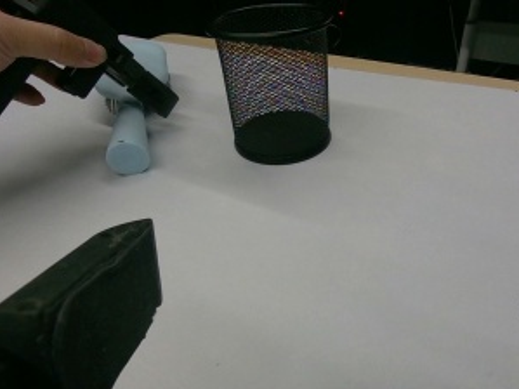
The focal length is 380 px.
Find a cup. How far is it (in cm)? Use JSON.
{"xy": [269, 37], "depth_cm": 23.3}
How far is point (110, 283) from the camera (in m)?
0.065
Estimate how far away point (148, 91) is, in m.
0.321
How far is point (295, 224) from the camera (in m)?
0.243
